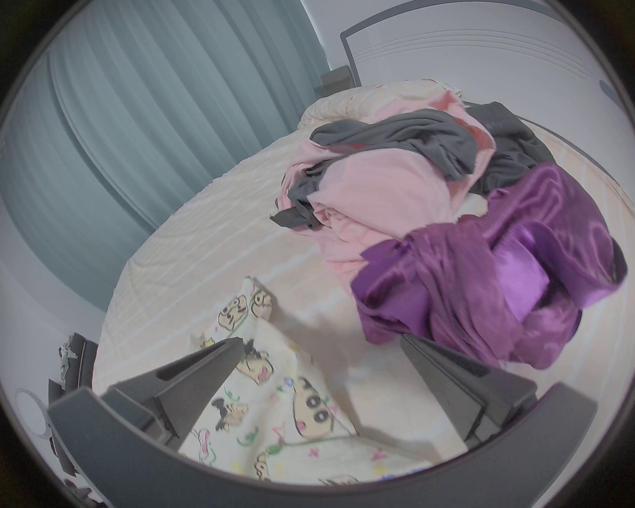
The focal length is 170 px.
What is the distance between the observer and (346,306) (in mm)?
169

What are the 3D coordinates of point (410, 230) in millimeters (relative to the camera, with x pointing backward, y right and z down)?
(-135, 80, -21)

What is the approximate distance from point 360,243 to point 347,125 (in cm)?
14.2

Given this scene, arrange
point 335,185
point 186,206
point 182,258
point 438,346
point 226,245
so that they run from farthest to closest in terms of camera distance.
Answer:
point 186,206 > point 182,258 > point 226,245 > point 335,185 > point 438,346

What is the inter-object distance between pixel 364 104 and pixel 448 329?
1.975ft

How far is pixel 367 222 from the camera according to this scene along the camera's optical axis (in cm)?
15.1

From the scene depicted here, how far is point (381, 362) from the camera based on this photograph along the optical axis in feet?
0.41

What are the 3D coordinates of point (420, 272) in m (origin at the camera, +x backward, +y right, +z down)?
(-0.107, 0.071, 0.012)

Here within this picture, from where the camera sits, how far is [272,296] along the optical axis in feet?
0.69

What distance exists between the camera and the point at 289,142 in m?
0.64

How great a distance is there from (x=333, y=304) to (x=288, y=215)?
0.414 feet

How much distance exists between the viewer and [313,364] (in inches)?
4.94

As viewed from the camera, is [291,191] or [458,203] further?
[291,191]

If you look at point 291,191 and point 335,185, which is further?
point 291,191

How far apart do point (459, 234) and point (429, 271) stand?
0.105ft

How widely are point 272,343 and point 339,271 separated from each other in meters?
0.10

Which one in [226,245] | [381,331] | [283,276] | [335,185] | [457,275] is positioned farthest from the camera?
[226,245]

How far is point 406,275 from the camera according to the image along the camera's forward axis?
111 mm

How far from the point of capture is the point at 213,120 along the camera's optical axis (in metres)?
0.80

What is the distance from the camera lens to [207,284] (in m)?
0.28

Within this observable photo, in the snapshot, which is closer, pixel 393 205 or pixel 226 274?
pixel 393 205

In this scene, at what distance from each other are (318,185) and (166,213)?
4.625ft

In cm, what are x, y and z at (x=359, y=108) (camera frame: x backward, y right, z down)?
(-42.7, 13.4, -45.4)
